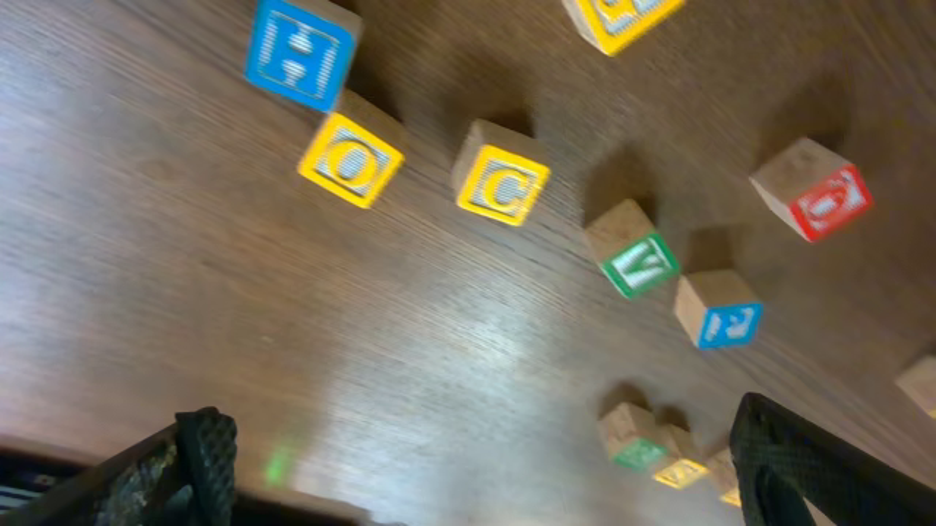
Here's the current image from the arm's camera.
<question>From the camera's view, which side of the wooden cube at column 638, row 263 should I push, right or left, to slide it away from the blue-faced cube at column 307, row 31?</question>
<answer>left</answer>
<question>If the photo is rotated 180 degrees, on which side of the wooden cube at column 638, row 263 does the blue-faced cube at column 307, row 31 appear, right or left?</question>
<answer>right</answer>
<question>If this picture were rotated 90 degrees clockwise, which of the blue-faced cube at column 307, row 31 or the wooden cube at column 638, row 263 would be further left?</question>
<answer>the wooden cube</answer>
